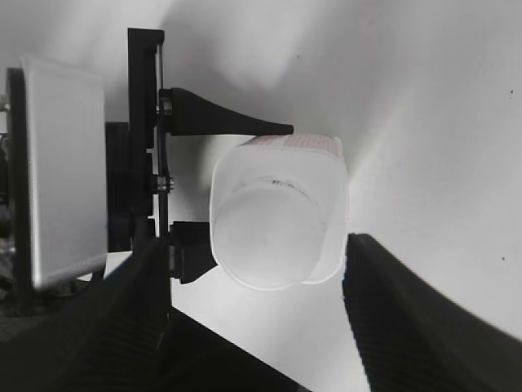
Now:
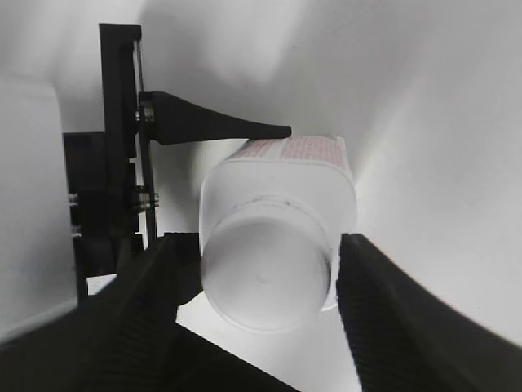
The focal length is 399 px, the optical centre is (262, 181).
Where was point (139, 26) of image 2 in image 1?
[162, 31]
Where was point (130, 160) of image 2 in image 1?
[147, 150]
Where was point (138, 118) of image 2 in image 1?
[158, 112]
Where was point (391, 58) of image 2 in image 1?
[385, 67]
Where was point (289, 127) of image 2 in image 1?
[291, 126]
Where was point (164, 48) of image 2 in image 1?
[181, 53]
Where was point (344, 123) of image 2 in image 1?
[342, 125]
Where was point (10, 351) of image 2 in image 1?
on the gripper
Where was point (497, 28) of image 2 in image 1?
[480, 43]
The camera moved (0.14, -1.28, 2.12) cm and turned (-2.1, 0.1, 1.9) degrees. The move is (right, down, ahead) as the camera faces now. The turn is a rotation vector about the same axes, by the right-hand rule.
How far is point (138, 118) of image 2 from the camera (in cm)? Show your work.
In image 1: (158, 112)
Lens distortion: small
Corrected for the turn = (158, 112) rotated by (2.1, -0.1, -1.9) degrees = (154, 100)
Disparity in y = 100 - 118 = -18 px
Pixels from centre = 100 - 181 = -81 px
Depth = (focal length * move down - pixels from centre * move ahead) / disparity = (399 * (-1.28) - (-81) * 2.12) / (-18) = (-510.72 - (-171.72)) / (-18) = -339 / (-18) = 18.8 cm
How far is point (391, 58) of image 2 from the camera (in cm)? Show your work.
In image 1: (385, 67)
Lens distortion: small
Corrected for the turn = (385, 67) rotated by (2.1, -0.1, -1.9) degrees = (382, 47)
Disparity in y = 47 - 58 = -11 px
Pixels from centre = 47 - 181 = -134 px
Depth = (focal length * move down - pixels from centre * move ahead) / disparity = (399 * (-1.28) - (-134) * 2.12) / (-11) = (-510.72 - (-284.08)) / (-11) = -226.64 / (-11) = 20.6 cm
